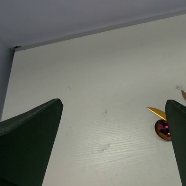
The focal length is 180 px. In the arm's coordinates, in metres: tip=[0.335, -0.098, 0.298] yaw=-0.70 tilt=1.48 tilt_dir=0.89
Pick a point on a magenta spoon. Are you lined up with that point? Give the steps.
Magenta spoon: pixel (162, 128)
Going straight down, the gripper lands at: (135, 165)
Gap right in the picture ≈ 0.060 m
Gap up in the picture ≈ 0.070 m
Picture right, in the arm's axes = (cos(yaw), sin(yaw)) = (cos(-0.70), sin(-0.70)) = (0.765, -0.644)
Picture up, in the arm's axes = (-sin(yaw), cos(yaw)) = (0.644, 0.765)
Move = gap right * picture right + gap up * picture up = 0.060 * (0.765, -0.644) + 0.070 * (0.644, 0.765) = (0.091, 0.015) m
Goal = tip + move = (0.335, -0.098) + (0.091, 0.015) = (0.426, -0.083) m
Distance to move = sqrt(0.091^2 + 0.015^2) = 0.092 m
Lined up (within 0.02 m)? 0.092 >= 0.02, so no
